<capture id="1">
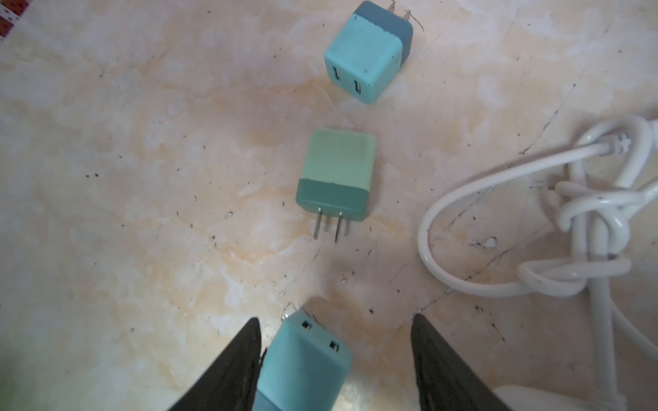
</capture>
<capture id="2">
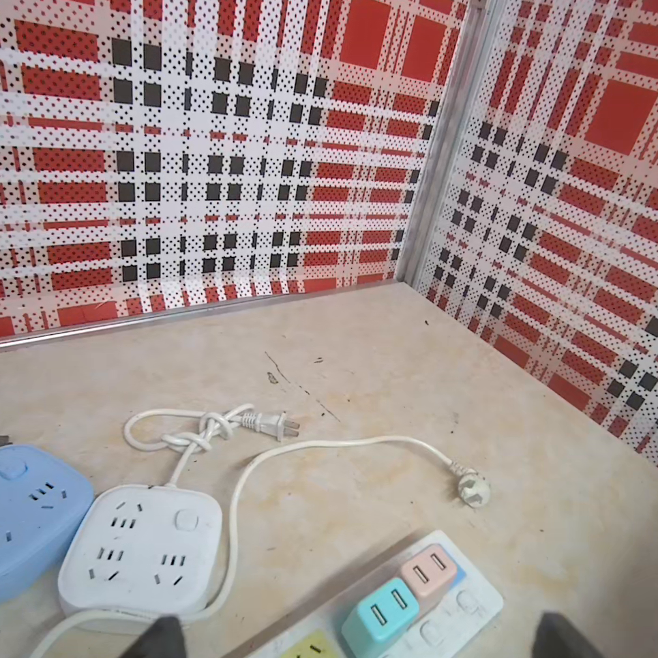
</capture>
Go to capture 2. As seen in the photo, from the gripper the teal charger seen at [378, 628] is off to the right.
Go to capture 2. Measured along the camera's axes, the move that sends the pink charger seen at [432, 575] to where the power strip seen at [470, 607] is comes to 3.6 cm to the right, 3.9 cm down and 3.9 cm forward.
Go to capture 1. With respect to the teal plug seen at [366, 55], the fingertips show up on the left side of the frame.
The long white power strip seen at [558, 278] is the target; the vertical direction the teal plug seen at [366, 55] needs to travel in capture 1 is down.
